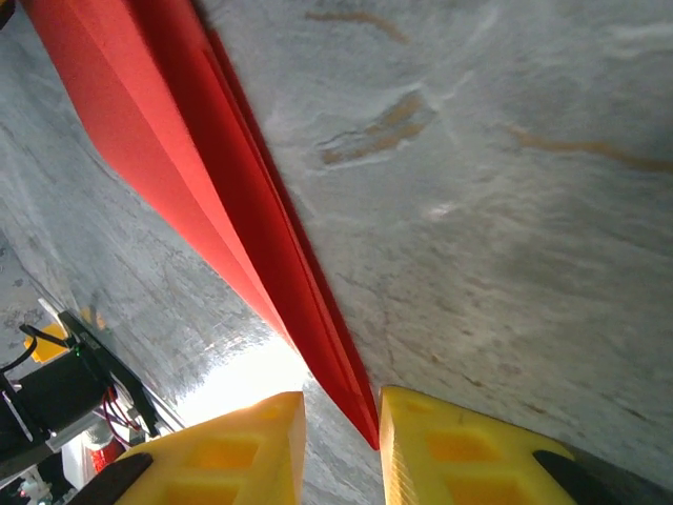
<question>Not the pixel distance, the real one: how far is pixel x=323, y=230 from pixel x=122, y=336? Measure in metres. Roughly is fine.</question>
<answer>0.27</answer>
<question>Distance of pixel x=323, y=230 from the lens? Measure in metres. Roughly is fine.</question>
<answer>0.08</answer>
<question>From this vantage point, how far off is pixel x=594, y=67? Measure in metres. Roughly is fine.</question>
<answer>0.04</answer>
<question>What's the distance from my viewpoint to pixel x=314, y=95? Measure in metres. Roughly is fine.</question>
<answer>0.07</answer>
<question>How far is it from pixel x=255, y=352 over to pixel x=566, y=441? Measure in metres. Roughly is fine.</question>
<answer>0.10</answer>
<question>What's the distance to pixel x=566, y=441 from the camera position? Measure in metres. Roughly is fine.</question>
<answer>0.07</answer>
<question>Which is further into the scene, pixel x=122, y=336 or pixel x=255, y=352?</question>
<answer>pixel x=122, y=336</answer>
